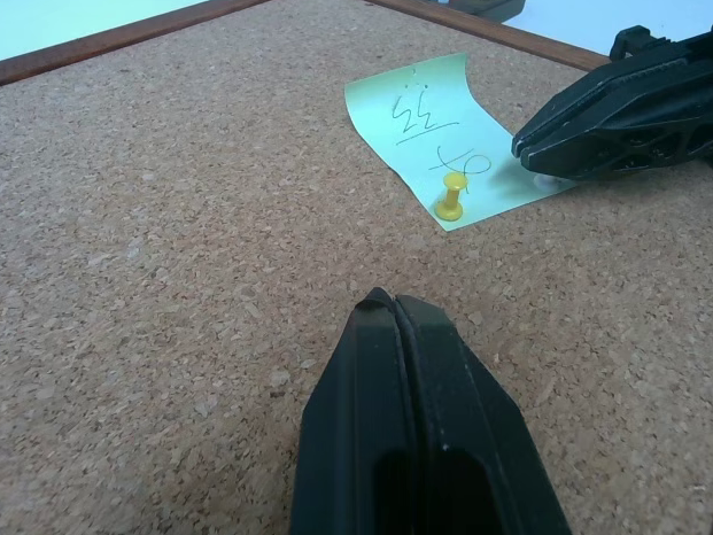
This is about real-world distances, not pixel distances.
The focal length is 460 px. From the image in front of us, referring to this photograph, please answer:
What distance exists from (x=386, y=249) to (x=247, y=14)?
183mm

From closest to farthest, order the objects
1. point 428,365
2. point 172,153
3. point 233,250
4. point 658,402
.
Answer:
point 428,365
point 658,402
point 233,250
point 172,153

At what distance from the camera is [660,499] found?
0.082 meters

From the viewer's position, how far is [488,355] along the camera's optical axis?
0.101m

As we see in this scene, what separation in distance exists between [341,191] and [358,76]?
0.078m

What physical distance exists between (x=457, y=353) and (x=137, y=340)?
0.070 meters

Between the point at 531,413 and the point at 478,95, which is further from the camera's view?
the point at 478,95

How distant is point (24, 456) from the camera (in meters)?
0.083

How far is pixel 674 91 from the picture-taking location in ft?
0.393

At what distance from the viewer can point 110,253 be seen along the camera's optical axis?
0.117m

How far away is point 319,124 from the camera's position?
0.536ft

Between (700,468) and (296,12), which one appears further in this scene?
(296,12)

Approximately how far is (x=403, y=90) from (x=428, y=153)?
0.038 m

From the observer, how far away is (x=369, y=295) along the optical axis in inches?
4.24

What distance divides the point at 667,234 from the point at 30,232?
179mm

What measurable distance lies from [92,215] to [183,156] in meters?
0.035

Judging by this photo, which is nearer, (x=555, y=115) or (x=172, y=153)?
(x=555, y=115)

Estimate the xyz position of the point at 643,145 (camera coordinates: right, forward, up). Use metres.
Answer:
(0.079, 0.124, 0.034)

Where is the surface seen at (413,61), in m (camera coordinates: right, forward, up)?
(0.026, 0.202, 0.093)

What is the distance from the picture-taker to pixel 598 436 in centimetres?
8.9

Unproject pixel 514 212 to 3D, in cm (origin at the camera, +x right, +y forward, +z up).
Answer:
(4.7, 13.4, 1.6)

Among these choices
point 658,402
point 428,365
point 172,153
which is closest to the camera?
point 428,365

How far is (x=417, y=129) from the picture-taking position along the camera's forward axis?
6.37 inches
